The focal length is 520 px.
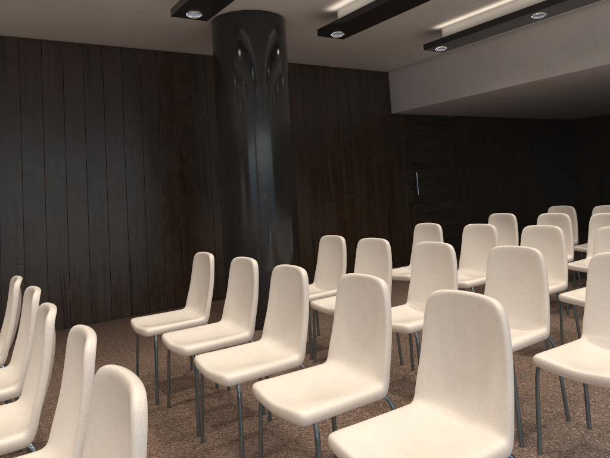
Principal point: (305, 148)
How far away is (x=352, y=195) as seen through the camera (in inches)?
313

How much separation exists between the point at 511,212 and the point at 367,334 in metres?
8.52

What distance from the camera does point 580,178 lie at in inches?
452

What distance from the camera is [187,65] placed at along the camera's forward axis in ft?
21.9

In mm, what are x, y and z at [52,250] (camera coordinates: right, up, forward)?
(-2711, -1098, 5598)

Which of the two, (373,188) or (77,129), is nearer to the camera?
(77,129)

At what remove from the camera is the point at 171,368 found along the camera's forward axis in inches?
160

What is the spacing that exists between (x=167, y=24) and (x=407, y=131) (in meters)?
4.65

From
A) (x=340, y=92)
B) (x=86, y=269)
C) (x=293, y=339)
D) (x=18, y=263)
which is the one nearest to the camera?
(x=293, y=339)

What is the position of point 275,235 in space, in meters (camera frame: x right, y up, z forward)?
(-0.29, -0.85, 5.12)

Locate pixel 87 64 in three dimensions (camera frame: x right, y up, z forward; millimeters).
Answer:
(-2500, 959, 5995)

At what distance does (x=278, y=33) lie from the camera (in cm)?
542

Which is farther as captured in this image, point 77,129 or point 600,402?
point 77,129

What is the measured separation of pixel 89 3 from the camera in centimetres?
481

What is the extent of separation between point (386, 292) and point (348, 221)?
5.60 meters

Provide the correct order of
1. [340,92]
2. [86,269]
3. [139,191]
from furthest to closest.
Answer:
[340,92], [139,191], [86,269]

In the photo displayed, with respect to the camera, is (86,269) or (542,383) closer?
(542,383)

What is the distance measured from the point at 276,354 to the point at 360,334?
0.57 m

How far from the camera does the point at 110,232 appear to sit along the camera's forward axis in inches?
234

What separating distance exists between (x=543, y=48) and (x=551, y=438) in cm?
490

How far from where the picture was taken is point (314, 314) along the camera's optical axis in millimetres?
3975

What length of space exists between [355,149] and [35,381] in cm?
622

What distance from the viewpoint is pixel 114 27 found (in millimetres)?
5530
